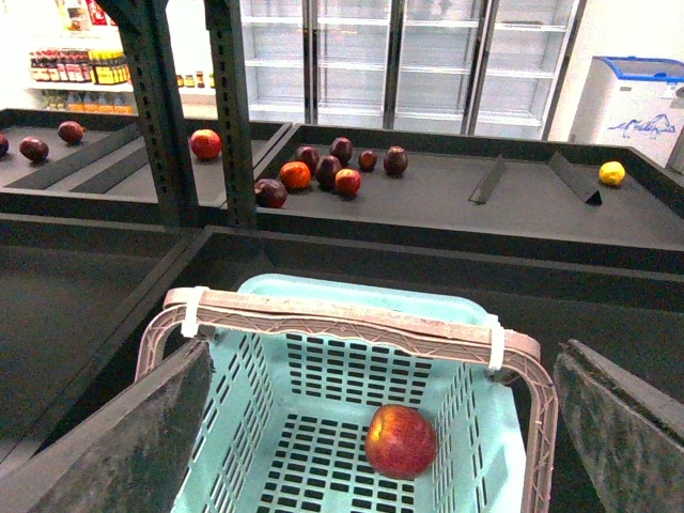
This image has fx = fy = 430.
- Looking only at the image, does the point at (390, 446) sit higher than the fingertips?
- No.
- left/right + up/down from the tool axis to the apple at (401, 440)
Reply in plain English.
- The offset is 6.0 centimeters to the right and 35.3 centimeters down.
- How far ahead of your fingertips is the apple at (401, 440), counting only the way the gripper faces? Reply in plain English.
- It's 24.2 centimeters.
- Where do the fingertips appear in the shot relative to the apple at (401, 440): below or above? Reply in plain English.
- The fingertips appear above the apple at (401, 440) in the shot.
